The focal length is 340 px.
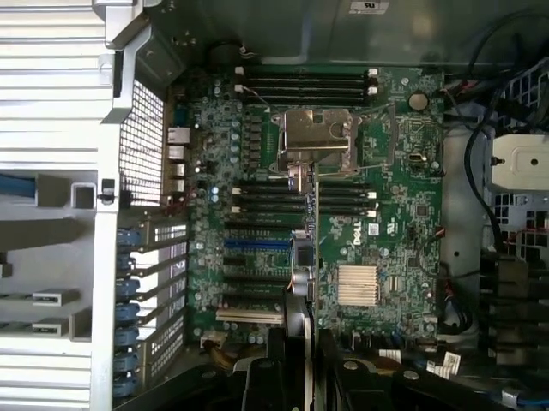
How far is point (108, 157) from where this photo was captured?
24.4 cm

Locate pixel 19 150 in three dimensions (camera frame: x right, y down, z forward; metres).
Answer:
(-0.328, -0.077, 0.430)

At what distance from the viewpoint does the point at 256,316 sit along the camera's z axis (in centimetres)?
37.5

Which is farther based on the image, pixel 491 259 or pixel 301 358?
pixel 491 259

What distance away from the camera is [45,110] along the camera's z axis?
1.404 ft

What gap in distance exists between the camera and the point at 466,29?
302mm

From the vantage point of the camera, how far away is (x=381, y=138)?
1.249 feet

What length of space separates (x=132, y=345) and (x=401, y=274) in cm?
28.2

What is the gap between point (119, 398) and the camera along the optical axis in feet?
0.849

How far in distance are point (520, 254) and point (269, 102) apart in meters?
0.306

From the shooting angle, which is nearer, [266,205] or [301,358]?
[301,358]

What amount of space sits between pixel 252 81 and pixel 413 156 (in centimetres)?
19.7

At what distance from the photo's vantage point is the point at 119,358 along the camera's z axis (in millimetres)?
262

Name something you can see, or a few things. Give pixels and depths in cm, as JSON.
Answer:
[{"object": "green motherboard", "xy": [395, 213], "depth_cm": 37.9}]

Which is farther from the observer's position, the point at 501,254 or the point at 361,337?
the point at 361,337

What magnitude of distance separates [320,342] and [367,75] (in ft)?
1.085

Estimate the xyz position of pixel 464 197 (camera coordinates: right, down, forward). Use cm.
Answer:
(21.8, -1.4, 38.3)

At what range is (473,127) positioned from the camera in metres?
0.378
